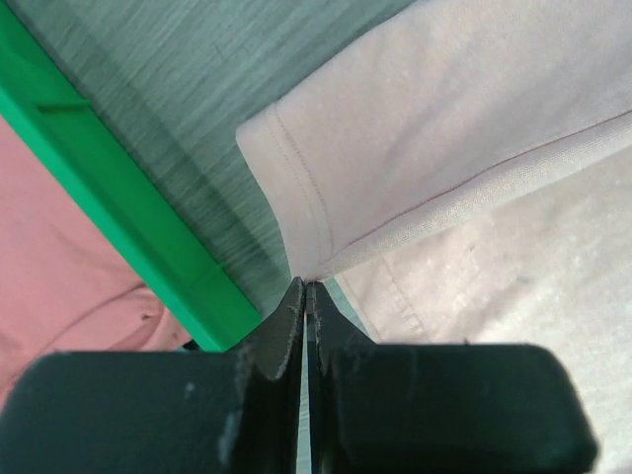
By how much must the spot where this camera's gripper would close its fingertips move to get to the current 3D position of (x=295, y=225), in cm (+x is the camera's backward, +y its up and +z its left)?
(-7.7, 2.6, 0.9)

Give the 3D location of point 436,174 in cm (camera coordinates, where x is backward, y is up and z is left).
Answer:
(-19.2, 3.2, -6.0)

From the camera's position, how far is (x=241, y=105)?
215 mm

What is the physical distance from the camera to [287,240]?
0.760 ft

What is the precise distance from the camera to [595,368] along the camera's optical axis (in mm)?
211

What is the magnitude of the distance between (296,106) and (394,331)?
0.14 metres

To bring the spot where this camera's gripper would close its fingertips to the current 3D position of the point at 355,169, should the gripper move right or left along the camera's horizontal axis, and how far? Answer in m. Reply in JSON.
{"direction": "right", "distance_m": 0.024}

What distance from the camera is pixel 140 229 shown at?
203mm

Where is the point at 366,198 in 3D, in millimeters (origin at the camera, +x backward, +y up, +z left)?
(-207, 21, -27)

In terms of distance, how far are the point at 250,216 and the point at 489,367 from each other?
213 mm

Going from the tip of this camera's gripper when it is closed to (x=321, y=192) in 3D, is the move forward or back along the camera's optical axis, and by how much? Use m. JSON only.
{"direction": "forward", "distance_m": 0.066}

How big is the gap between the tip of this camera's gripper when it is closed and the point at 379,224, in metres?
0.07

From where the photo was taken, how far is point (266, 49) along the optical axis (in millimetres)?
201

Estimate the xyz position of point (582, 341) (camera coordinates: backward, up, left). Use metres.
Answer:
(-0.208, -0.055, -0.144)

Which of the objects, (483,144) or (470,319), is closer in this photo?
(483,144)

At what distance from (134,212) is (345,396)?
20.5 cm

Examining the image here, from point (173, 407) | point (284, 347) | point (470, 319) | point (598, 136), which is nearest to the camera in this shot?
point (173, 407)

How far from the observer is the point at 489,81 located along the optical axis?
0.18 metres

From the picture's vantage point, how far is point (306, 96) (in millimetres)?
201

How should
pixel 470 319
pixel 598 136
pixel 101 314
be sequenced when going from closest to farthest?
pixel 598 136, pixel 470 319, pixel 101 314

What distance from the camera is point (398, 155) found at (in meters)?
0.20

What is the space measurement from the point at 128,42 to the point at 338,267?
0.17 metres

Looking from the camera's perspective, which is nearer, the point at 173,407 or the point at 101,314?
the point at 173,407

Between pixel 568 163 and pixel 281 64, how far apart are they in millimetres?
145

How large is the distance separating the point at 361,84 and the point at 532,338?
6.54 inches

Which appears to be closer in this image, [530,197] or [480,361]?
[480,361]

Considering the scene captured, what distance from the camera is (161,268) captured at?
0.20m
